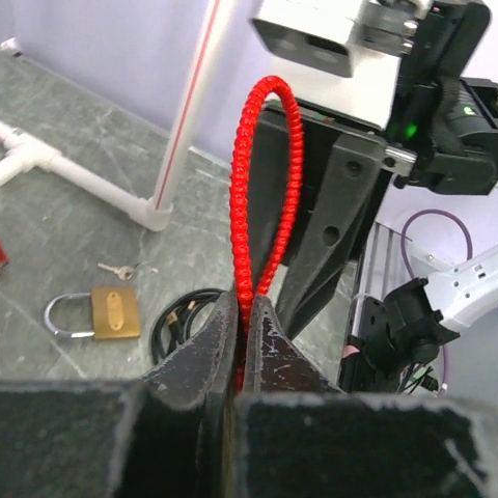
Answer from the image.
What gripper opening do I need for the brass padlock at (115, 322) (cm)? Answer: 5.2 cm
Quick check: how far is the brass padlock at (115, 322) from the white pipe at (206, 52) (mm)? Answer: 302 mm
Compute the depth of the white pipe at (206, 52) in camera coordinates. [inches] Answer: 16.6 in
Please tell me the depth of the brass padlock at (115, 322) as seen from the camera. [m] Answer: 0.504 m
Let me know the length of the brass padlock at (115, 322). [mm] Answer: 101 mm
